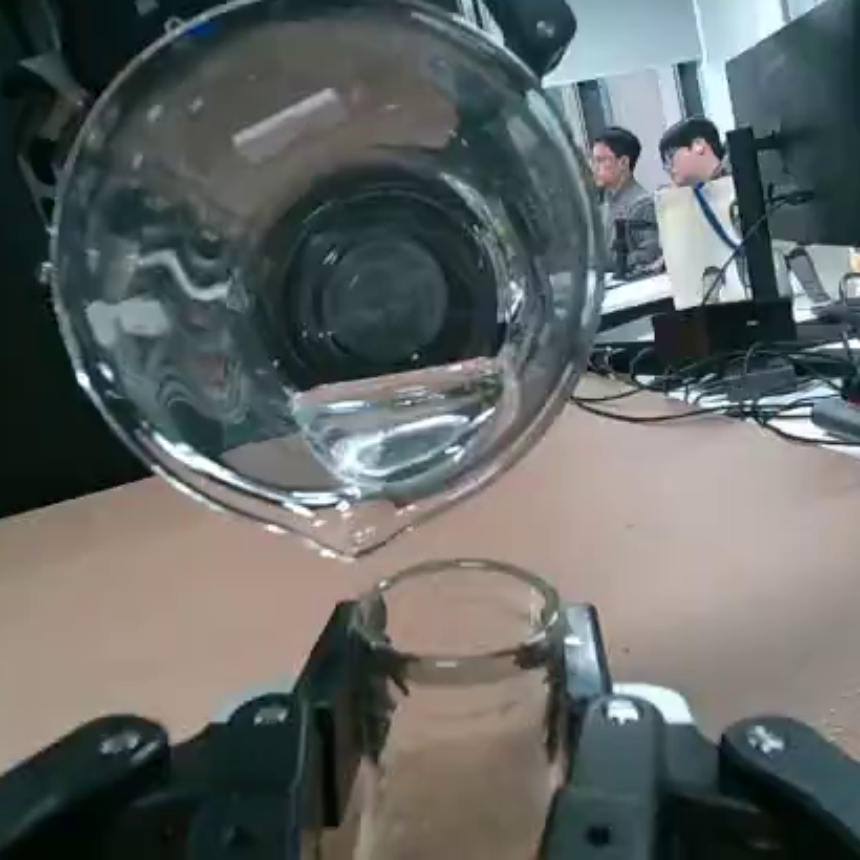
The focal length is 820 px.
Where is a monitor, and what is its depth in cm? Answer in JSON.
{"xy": [806, 114], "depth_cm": 114.9}
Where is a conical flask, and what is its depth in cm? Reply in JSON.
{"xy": [460, 695], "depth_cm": 12.0}
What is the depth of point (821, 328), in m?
1.205
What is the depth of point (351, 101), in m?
0.200
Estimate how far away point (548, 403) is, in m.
0.203
